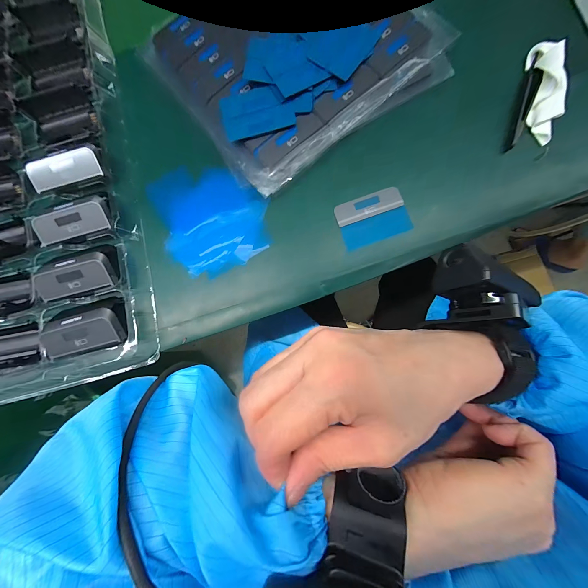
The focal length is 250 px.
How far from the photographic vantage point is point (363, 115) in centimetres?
26.0

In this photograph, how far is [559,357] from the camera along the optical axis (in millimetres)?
137

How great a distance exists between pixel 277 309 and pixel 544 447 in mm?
207

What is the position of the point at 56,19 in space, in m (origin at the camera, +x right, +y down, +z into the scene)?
(-0.278, -0.322, 0.290)

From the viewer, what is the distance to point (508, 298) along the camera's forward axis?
141 mm

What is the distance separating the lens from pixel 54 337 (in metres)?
0.237

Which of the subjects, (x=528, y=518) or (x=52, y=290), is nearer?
(x=528, y=518)

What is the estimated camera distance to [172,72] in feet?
0.894

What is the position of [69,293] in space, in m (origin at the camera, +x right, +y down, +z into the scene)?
(-0.225, -0.001, 0.248)

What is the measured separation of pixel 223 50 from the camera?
10.54 inches

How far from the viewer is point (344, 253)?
0.253 meters

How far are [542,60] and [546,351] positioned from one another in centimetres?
31.5

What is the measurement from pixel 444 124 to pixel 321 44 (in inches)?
6.09

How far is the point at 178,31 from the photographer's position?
27.5cm

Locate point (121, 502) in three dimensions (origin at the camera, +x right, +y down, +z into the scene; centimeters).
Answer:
(-8.2, 9.9, 11.8)

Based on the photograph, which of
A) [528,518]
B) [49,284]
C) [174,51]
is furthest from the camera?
[174,51]

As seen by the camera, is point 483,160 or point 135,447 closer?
point 135,447

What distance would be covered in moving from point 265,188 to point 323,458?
0.238 meters

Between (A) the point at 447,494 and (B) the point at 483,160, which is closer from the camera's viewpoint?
(A) the point at 447,494

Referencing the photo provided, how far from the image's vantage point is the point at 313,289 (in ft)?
0.826

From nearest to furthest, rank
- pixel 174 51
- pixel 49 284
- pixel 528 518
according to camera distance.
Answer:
pixel 528 518
pixel 49 284
pixel 174 51

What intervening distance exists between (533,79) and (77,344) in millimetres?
534

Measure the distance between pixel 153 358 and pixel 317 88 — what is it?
1.057 ft
